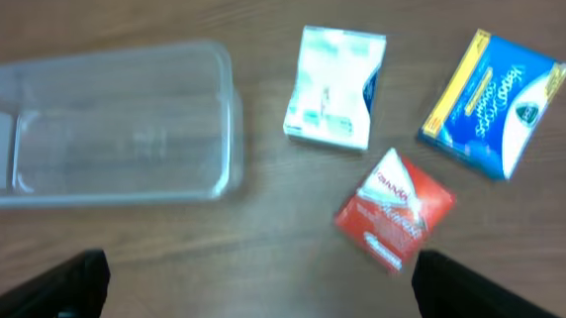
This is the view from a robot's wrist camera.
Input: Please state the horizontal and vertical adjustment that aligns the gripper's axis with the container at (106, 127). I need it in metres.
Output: left 0.184 m and down 0.066 m
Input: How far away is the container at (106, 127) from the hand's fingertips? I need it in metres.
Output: approximately 0.351 m
